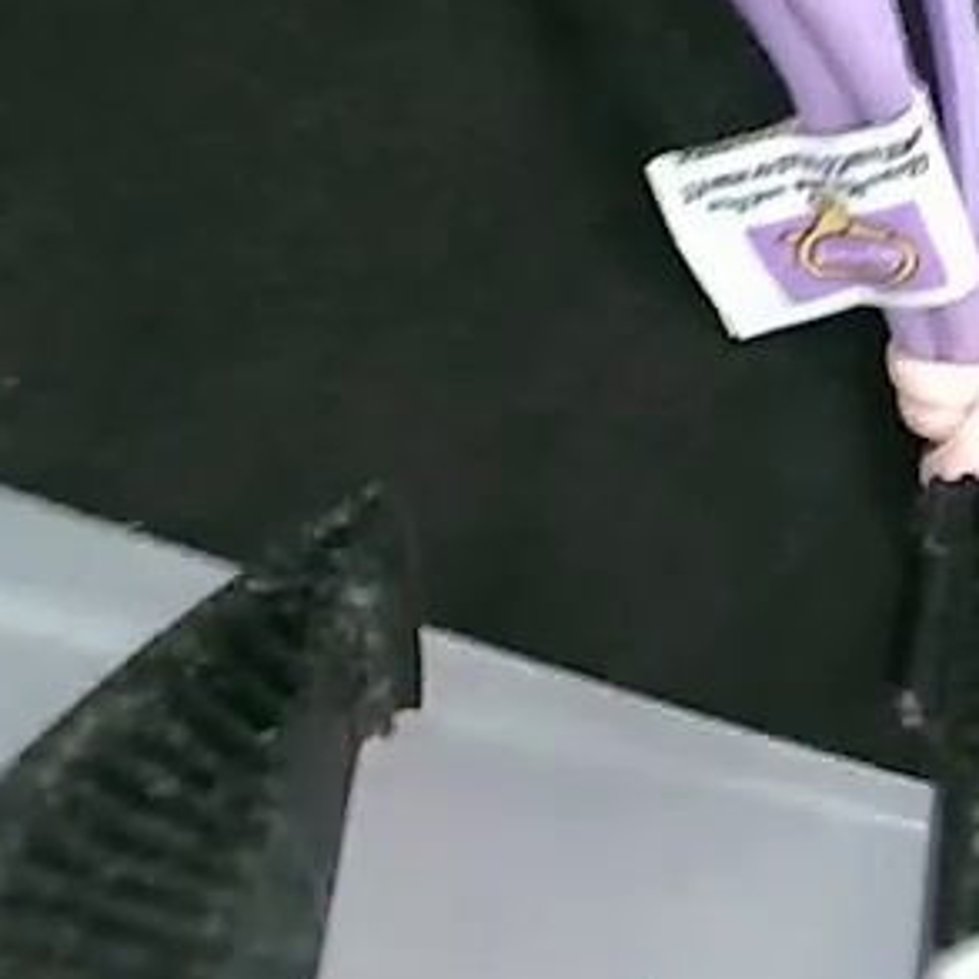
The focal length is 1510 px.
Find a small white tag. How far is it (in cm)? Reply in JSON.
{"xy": [796, 228], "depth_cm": 17.1}
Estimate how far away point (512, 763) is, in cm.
18.5
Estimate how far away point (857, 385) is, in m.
0.192
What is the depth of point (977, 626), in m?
0.109
